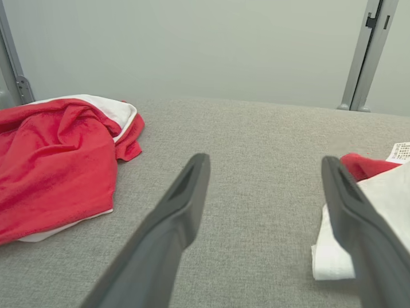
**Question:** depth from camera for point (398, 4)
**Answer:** 24.8 inches

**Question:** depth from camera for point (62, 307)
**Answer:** 8.0 inches

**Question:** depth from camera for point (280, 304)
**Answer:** 7.5 inches

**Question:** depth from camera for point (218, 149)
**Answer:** 13.5 inches

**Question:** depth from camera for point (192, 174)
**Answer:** 3.7 inches

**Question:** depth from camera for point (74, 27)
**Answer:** 32.2 inches

